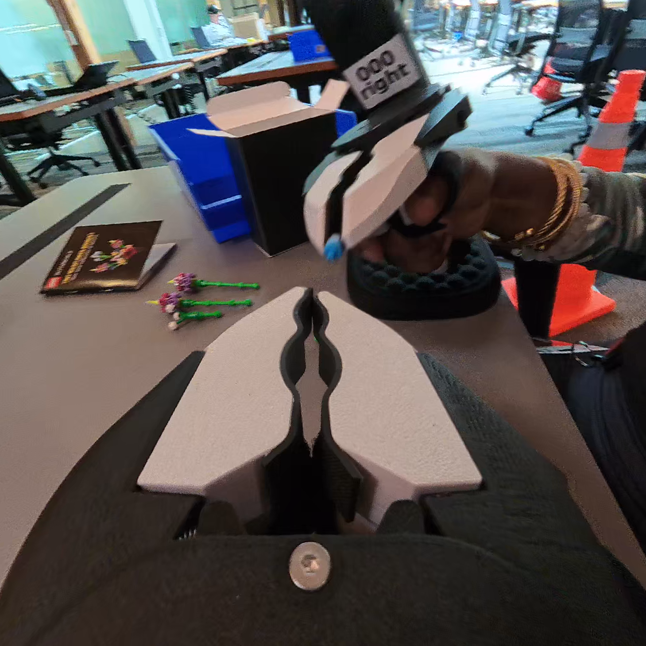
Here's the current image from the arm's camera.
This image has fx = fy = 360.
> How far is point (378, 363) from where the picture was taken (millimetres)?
About 91 millimetres
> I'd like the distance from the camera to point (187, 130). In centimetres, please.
About 58.1 centimetres
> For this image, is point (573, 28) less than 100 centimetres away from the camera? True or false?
False
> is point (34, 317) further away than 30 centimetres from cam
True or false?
True
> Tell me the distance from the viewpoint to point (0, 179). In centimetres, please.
About 351.5 centimetres
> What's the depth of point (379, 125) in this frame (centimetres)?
About 20.5 centimetres
